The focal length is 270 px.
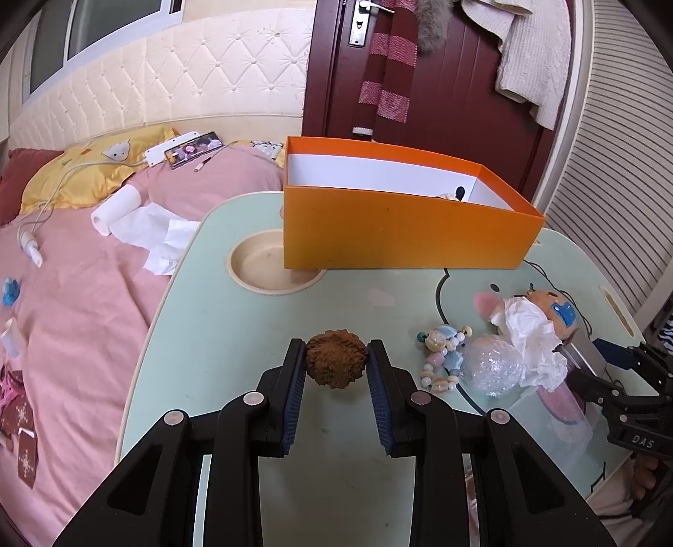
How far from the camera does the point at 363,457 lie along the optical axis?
105mm

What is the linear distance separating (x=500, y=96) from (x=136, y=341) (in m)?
0.97

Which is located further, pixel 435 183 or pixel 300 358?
pixel 435 183

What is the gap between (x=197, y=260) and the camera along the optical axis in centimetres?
19.3

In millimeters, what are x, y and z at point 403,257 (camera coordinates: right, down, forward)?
(51, -13, 200)

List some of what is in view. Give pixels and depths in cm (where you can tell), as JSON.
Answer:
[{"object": "pastel bead string", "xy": [439, 358]}, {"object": "orange cardboard box", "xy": [400, 232], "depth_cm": 18.2}, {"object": "blue bib", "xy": [567, 314]}, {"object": "crumpled clear plastic wrap", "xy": [491, 367]}, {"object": "white paper roll", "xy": [117, 208], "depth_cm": 35.2}, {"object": "pale green tabletop", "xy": [231, 336], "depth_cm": 14.7}]

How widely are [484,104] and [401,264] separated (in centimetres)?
72.6

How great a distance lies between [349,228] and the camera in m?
0.17

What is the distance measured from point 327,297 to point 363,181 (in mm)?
156

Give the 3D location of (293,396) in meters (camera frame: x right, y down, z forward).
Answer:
(-0.015, 0.042, 0.083)

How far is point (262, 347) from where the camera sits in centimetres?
14.5

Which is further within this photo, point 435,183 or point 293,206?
point 435,183

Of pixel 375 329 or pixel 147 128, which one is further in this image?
pixel 147 128

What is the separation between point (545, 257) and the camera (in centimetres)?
27.5

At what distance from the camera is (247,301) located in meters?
0.17

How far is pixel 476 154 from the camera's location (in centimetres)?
68.5

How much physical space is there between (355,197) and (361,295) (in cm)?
6.8

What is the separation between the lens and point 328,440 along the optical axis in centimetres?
11.0
